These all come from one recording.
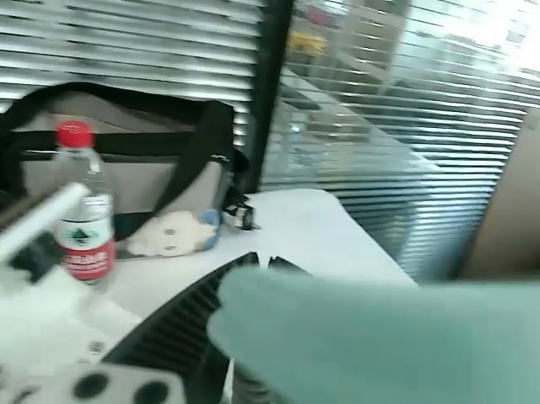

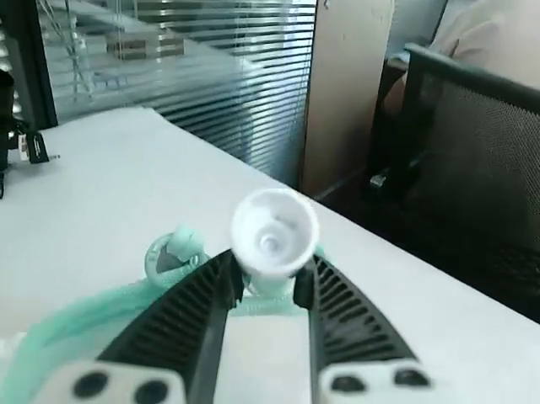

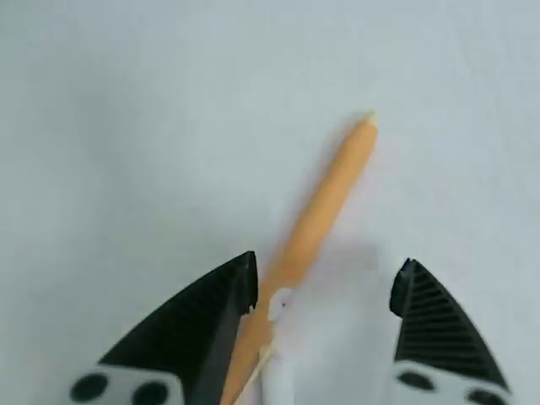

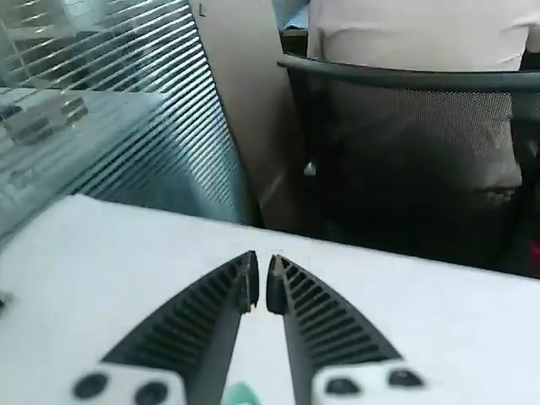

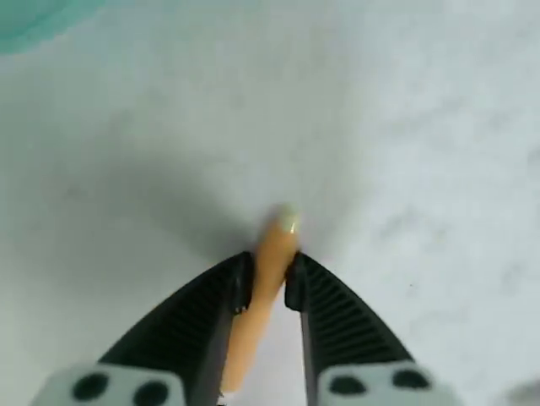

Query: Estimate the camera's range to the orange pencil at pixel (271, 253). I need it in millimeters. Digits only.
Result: 133
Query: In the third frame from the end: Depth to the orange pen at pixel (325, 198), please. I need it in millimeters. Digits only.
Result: 151
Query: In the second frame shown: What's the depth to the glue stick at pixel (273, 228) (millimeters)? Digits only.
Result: 128
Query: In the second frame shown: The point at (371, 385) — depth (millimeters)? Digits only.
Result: 75
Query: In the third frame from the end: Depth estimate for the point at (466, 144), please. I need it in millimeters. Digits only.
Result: 143
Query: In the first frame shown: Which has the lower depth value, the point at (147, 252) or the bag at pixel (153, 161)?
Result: bag at pixel (153, 161)
